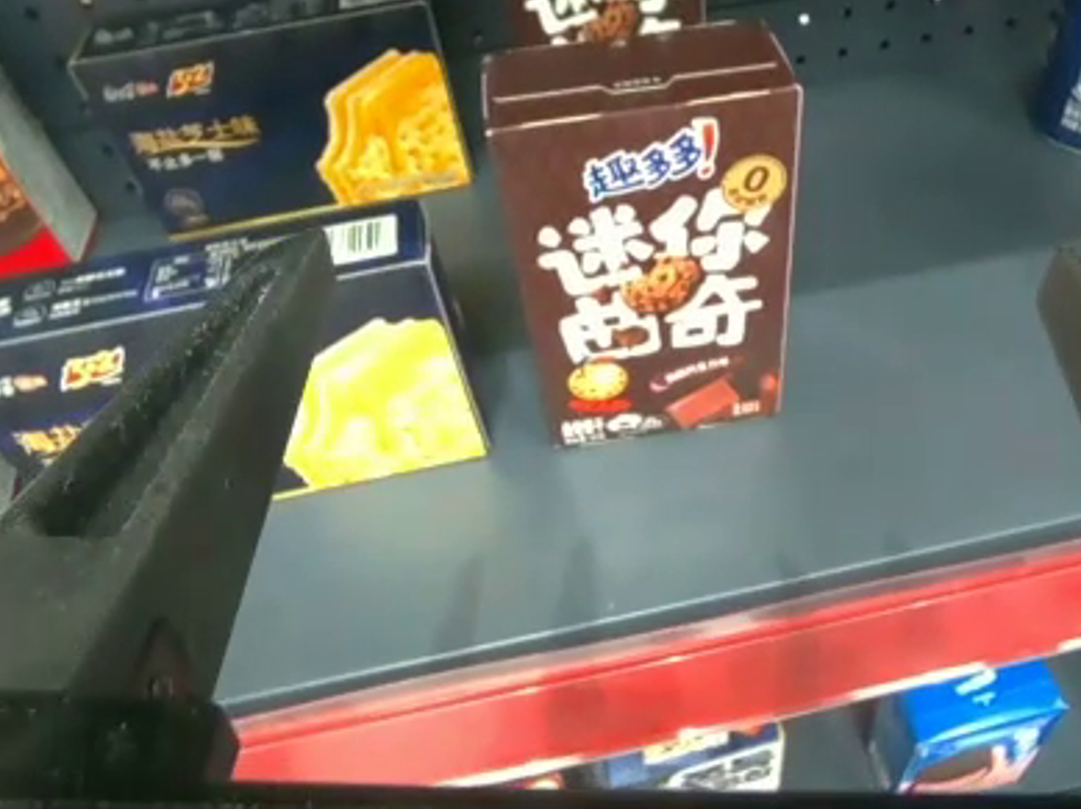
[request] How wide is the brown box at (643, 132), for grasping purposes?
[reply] 9.0cm
